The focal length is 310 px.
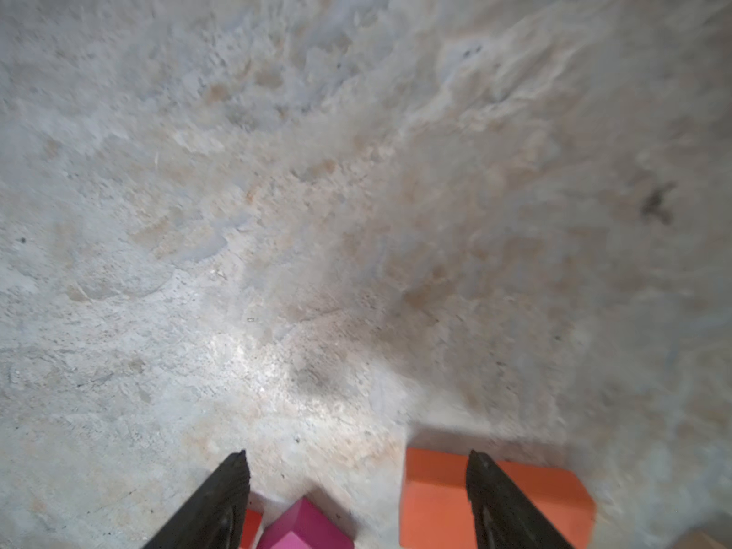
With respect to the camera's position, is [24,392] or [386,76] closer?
[386,76]

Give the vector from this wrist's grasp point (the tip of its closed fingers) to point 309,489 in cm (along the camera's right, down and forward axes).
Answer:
(-1.9, 2.7, 3.2)

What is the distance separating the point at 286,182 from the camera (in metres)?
0.102

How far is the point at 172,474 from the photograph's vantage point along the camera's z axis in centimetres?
12.9

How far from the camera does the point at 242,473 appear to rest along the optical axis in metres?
0.082

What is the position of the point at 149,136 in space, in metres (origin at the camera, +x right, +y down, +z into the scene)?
(-0.073, -0.043, 0.104)

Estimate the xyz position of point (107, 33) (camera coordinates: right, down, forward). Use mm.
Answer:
(-82, -71, 100)

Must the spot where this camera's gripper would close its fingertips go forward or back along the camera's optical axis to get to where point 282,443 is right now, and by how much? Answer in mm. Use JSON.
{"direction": "forward", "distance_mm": 29}

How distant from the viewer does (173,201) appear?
0.107 meters

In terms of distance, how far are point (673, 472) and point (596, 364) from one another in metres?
0.047

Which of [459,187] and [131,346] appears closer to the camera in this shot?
[459,187]

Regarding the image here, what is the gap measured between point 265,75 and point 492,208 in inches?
3.14

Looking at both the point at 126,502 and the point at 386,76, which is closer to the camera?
the point at 386,76

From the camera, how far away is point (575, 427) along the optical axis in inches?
4.19

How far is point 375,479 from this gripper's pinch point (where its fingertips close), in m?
0.035

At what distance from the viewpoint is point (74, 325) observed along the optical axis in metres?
0.120

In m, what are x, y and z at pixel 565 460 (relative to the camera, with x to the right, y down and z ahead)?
(0.072, 0.063, 0.109)

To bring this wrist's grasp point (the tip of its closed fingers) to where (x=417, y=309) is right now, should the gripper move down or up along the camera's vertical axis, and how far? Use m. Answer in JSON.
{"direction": "up", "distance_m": 0.045}

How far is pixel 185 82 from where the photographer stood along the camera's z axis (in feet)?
0.329

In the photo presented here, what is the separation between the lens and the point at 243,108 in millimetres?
100

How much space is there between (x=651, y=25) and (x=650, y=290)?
67 mm

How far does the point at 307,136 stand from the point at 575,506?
0.453 feet

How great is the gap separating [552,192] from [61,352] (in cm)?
19.3

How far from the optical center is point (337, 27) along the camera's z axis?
94 millimetres

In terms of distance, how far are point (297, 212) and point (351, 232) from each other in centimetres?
1.9
